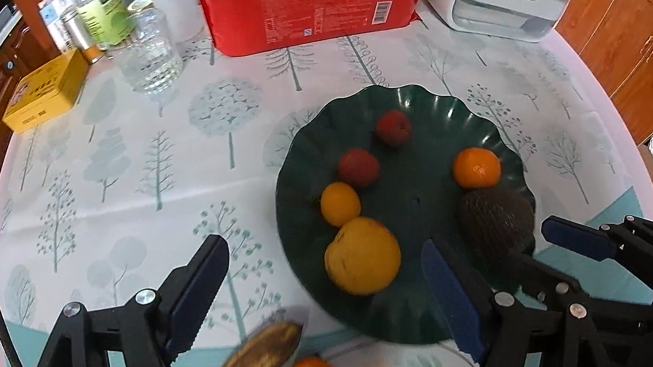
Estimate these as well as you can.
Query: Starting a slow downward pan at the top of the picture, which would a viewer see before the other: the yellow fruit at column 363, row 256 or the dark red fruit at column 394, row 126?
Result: the dark red fruit
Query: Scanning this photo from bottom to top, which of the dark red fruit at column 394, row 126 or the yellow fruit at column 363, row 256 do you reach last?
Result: the dark red fruit
